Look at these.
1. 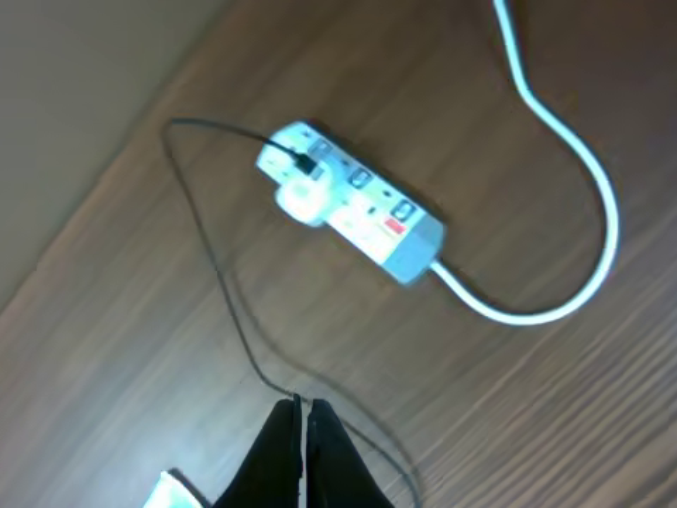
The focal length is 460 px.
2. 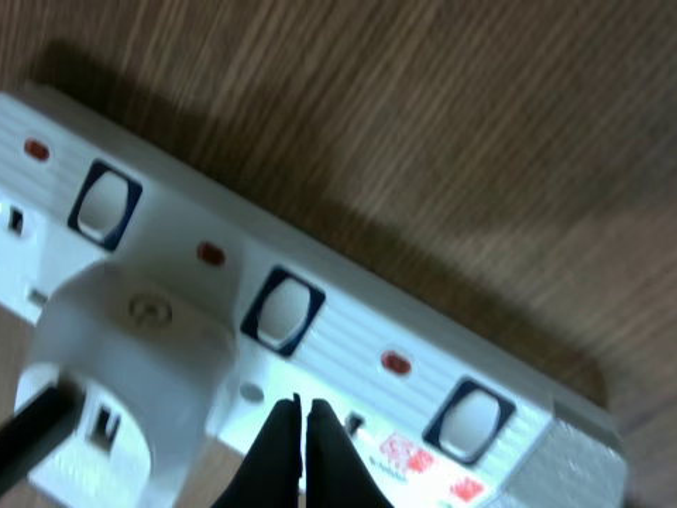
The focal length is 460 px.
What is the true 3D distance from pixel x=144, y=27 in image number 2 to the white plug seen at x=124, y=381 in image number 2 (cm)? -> About 9.0 cm, straight-line.
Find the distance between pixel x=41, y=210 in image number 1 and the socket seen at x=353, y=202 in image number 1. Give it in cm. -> 40.5 cm or so.
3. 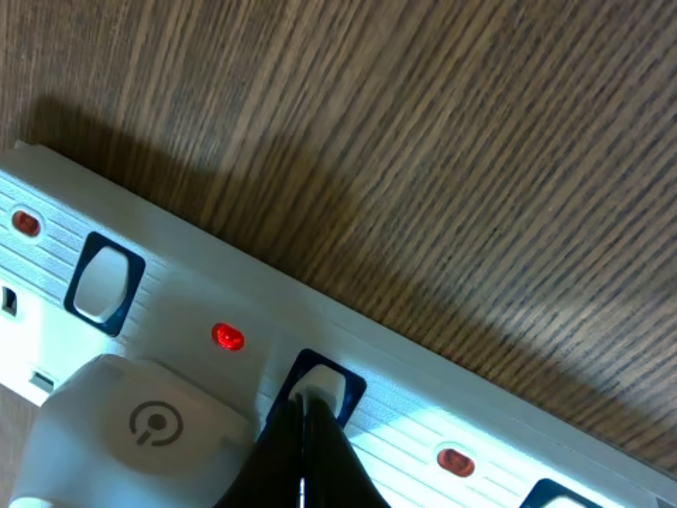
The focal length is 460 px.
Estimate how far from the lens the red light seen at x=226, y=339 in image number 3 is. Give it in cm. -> I'd say 9.9 cm.
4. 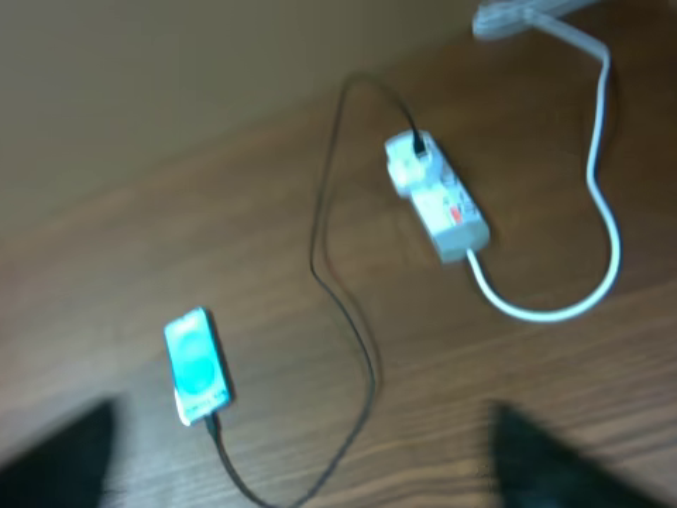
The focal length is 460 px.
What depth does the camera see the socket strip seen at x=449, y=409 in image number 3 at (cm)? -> Estimated at 9.6 cm.
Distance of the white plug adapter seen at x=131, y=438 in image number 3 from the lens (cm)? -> 7.7 cm, roughly.
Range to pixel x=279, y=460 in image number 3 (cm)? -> The depth is 6.6 cm.
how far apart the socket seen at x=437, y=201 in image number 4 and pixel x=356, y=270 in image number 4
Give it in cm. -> ~13.8 cm
